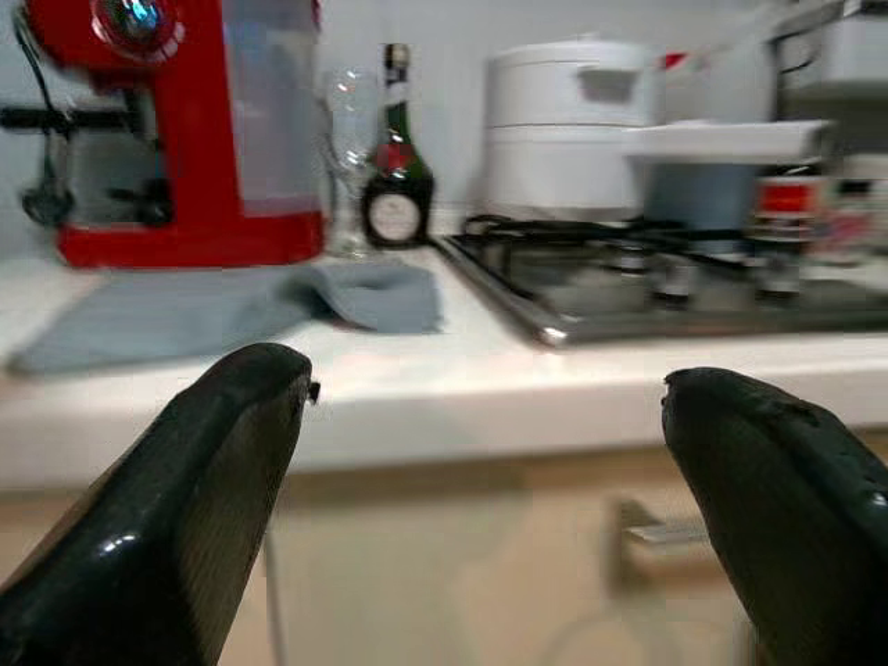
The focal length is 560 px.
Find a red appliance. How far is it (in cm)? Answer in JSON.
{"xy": [182, 125], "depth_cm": 52.1}
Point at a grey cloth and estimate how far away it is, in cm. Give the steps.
Pixel: (236, 311)
Edge pixels: (43, 329), (436, 285)
Span in the image = sqrt((436 - 43)^2 + (329 - 285)^2) = 395 px
Real span: about 26.4 cm
Depth = focal length * real span / span in the image = 560 * 26.4 / 395 = 37.4 cm
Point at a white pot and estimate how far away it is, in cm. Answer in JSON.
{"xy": [576, 125], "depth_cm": 54.6}
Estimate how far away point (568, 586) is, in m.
0.31
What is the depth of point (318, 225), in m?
0.63
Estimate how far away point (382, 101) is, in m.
0.68
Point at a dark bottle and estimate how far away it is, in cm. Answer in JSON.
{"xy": [394, 168], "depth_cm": 66.2}
